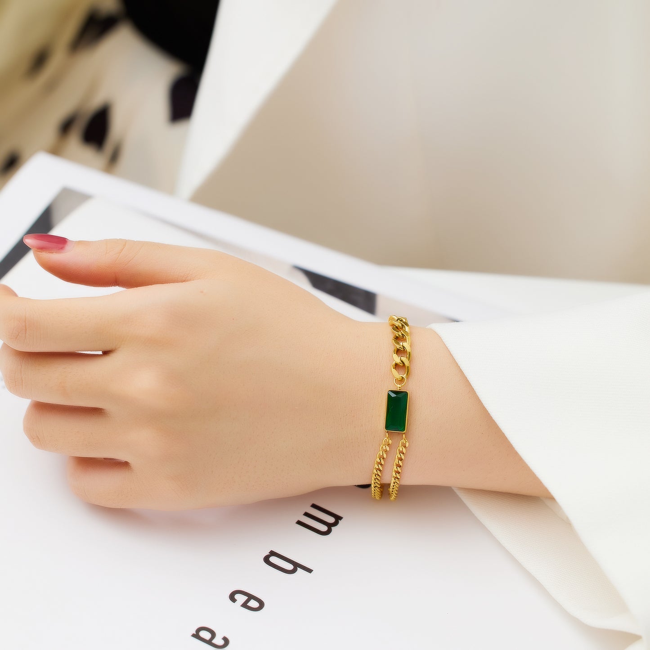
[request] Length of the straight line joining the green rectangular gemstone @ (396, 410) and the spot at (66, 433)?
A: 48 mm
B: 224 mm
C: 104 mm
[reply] C
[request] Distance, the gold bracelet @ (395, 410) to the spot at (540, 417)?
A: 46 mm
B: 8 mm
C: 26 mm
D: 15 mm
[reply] A
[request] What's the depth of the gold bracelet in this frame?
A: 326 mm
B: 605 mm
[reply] A
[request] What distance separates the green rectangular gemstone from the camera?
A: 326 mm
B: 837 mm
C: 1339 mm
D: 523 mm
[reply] A
